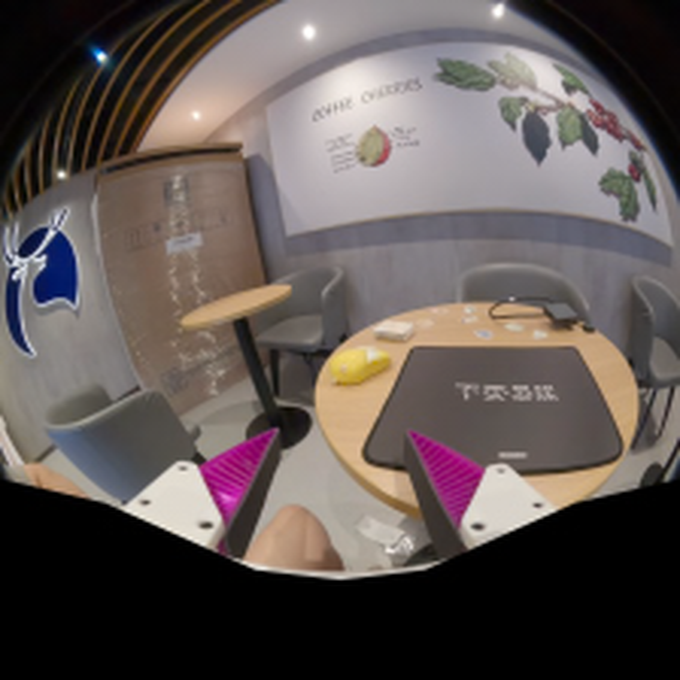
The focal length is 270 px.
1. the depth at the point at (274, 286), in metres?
I'd say 1.314 m.
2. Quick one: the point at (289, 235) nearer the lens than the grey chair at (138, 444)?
No
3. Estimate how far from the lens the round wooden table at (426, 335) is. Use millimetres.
It's 479 mm away.
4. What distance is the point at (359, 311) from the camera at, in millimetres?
I'd say 1867 mm.
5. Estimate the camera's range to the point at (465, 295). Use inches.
The camera is 38.1 in from the point at (465, 295).
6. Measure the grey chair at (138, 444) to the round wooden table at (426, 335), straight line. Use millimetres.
Around 844 mm.
